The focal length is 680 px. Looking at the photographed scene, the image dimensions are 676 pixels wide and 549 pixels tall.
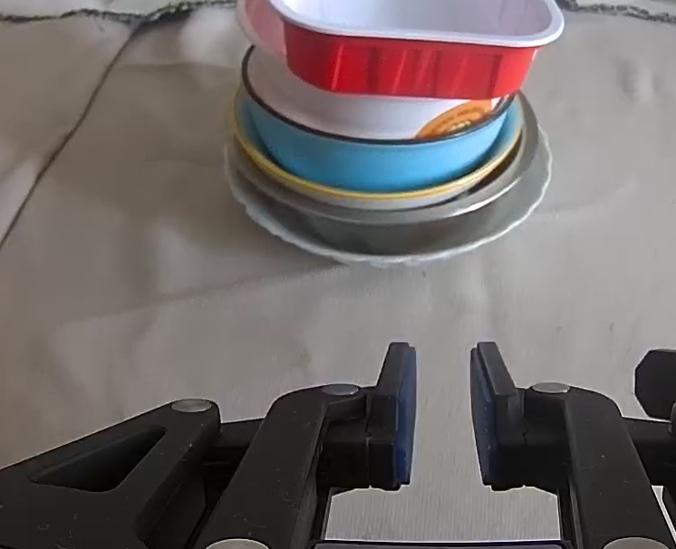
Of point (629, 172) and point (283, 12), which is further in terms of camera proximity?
point (629, 172)

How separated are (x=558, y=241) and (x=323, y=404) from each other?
311 millimetres

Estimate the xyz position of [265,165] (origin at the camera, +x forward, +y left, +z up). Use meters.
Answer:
(0.315, 0.035, 0.051)

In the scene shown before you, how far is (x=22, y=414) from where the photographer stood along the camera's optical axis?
310mm

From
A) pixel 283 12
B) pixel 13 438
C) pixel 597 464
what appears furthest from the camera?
pixel 13 438

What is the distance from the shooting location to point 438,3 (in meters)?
0.31

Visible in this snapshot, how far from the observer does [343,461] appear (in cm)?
9.8

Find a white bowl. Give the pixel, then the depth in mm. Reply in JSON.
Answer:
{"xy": [342, 108], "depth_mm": 282}

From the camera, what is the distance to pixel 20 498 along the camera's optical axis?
0.07 m

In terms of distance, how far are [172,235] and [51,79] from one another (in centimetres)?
23.6

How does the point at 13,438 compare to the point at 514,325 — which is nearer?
the point at 13,438

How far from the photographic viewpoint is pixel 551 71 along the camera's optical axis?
0.51m

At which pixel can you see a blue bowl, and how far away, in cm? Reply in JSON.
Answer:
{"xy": [361, 154], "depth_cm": 29.6}

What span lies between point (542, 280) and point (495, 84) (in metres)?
0.14

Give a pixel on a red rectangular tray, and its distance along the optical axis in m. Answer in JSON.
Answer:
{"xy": [410, 1], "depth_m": 0.313}

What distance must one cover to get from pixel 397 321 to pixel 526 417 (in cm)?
24.1

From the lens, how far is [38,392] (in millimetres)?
319

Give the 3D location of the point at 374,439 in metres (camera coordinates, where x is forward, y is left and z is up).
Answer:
(0.099, -0.005, -0.025)

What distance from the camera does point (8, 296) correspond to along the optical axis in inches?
14.28

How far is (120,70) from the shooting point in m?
0.53

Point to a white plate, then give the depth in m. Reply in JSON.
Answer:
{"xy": [398, 245], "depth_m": 0.325}
